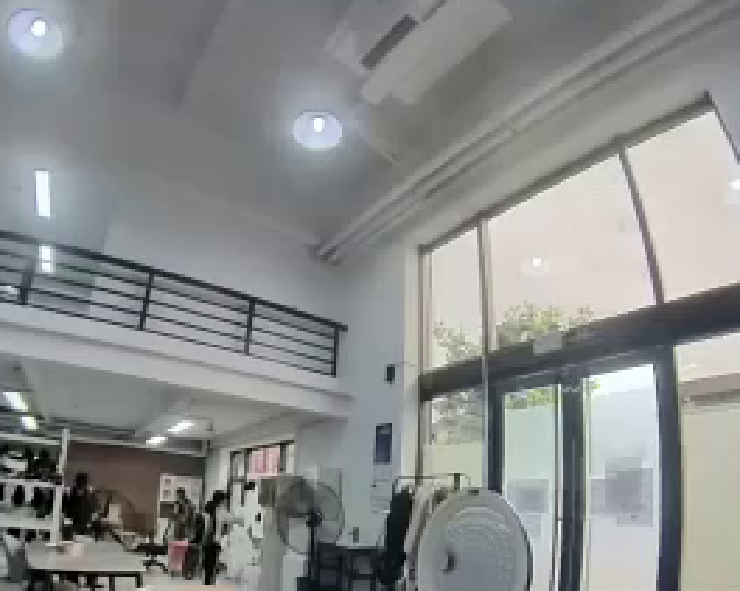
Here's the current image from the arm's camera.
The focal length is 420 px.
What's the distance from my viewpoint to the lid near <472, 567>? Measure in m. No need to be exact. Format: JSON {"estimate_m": 0.9}
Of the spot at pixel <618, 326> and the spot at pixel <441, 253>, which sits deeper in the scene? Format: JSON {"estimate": "spot at pixel <441, 253>"}
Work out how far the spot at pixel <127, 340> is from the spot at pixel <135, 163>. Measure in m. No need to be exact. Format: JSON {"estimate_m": 4.4}
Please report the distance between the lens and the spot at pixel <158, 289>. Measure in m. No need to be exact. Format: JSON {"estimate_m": 8.6}
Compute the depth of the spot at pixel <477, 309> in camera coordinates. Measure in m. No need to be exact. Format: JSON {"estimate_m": 8.5}
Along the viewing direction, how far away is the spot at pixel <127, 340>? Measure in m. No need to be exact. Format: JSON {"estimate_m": 7.3}
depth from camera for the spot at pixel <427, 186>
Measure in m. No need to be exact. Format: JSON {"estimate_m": 9.3}
